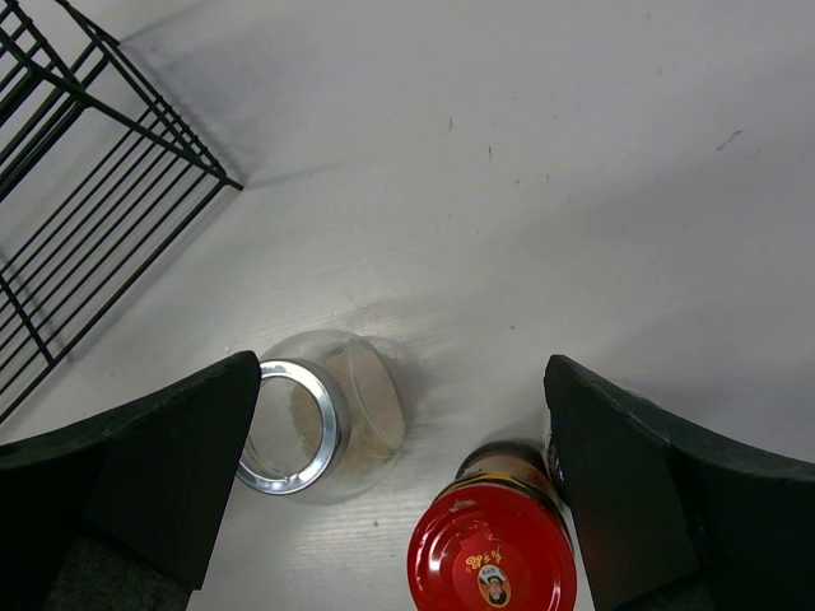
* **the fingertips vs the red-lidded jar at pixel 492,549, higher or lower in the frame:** Higher
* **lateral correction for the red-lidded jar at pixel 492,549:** Right
